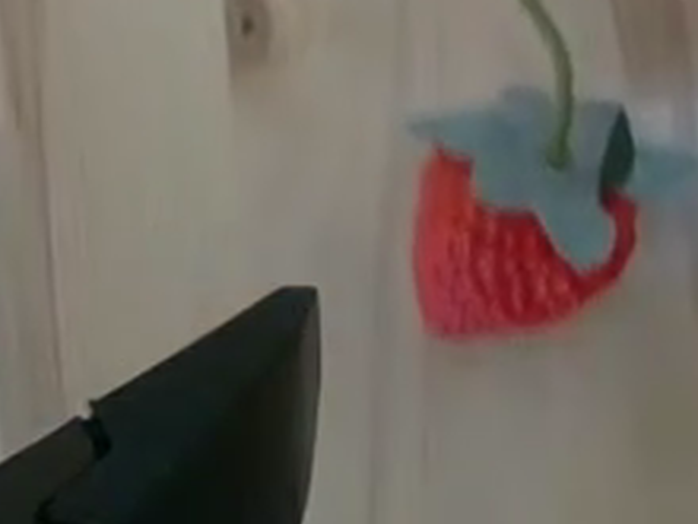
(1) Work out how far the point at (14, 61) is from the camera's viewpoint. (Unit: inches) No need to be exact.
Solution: 7 in from the camera.
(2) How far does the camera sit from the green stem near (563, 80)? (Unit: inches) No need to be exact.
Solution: I'd estimate 6 in.
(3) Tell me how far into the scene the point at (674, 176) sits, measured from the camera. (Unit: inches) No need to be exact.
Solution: It's 6 in away.
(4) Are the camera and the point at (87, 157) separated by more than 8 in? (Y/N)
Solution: N.
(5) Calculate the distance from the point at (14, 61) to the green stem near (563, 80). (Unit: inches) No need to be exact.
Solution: Roughly 3 in.
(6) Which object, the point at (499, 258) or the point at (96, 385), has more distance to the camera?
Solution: That would be the point at (96, 385).
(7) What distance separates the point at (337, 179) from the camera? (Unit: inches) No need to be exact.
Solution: Somewhere near 6 in.
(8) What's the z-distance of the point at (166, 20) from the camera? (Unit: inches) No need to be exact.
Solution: 6 in from the camera.
